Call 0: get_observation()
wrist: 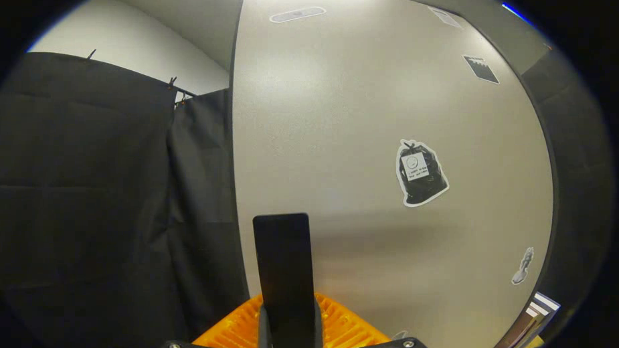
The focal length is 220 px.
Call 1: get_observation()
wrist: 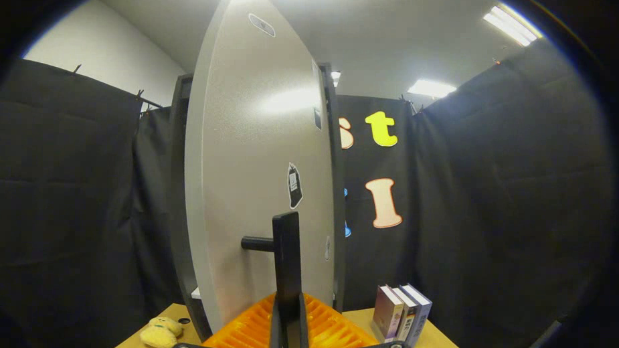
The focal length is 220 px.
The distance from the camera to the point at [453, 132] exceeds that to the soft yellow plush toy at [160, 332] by 31 inches.
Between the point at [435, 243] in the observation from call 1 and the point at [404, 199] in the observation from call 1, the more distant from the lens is the point at [404, 199] in the observation from call 1.
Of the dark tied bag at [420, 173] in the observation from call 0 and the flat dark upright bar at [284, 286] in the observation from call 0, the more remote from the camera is the dark tied bag.
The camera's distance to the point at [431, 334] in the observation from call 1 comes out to 19 inches.
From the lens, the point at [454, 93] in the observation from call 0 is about 7 inches away.
